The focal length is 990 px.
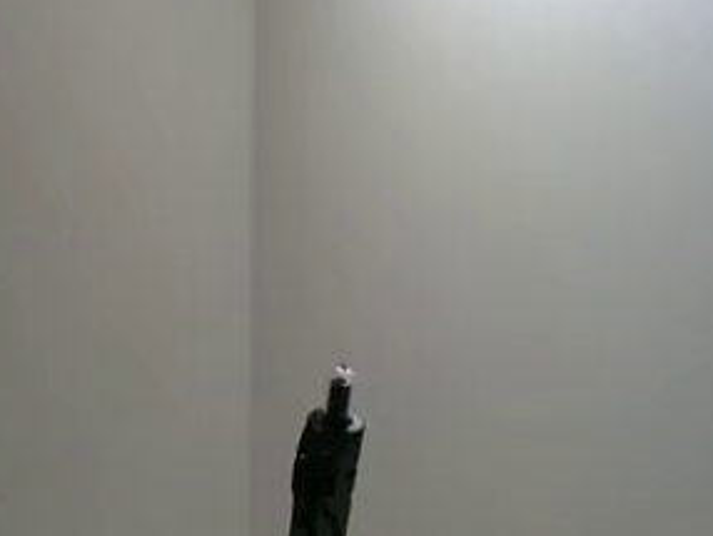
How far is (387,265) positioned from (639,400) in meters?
0.283

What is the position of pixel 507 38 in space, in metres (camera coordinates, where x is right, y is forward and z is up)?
(0.118, 0.795, 0.179)

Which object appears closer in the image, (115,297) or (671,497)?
(671,497)

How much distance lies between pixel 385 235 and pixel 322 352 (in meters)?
0.133

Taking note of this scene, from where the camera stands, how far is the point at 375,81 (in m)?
0.915

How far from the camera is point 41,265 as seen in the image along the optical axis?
0.808 meters

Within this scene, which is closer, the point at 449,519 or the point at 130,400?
the point at 449,519

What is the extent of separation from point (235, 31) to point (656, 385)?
558 mm

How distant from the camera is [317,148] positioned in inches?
38.32

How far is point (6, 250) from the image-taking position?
783 millimetres

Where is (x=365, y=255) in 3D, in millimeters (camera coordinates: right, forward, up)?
(7, 903, 10)

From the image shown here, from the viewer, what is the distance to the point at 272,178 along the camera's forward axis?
1031 millimetres

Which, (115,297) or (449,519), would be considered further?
(115,297)

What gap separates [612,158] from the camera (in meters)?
0.707

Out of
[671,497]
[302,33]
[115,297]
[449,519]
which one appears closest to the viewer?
[671,497]

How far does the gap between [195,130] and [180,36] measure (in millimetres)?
88

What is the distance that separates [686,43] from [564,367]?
0.236m

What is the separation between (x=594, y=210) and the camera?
713 millimetres

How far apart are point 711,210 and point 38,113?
52.8 centimetres

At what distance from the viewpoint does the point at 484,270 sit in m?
0.788

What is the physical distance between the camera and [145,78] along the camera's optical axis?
0.903 m

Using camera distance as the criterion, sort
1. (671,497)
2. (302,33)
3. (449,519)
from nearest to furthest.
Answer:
(671,497) → (449,519) → (302,33)

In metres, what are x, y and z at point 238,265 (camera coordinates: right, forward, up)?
(-0.118, 0.976, 0.001)
